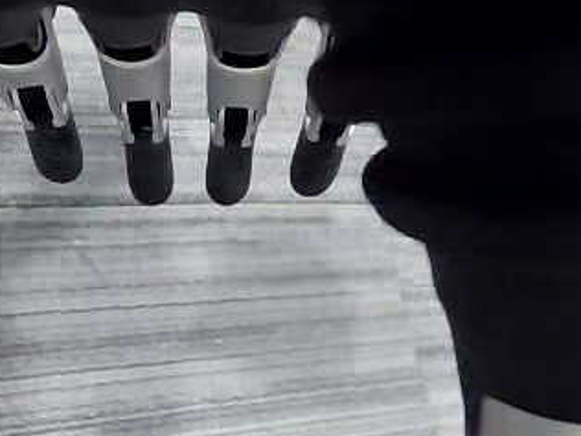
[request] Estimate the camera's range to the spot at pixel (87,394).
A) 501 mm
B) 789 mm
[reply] A
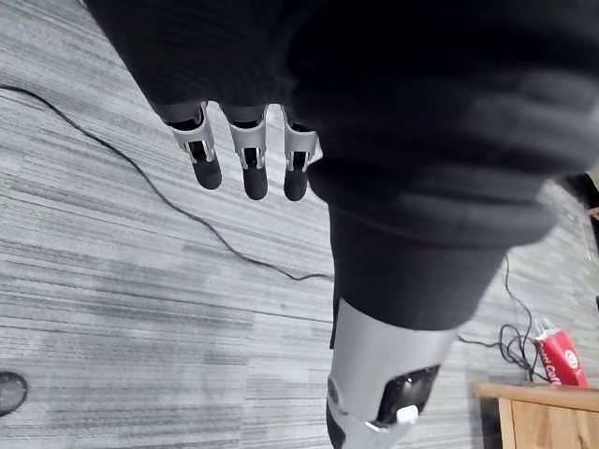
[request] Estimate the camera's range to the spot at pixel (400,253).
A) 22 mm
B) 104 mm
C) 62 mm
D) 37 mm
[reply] C
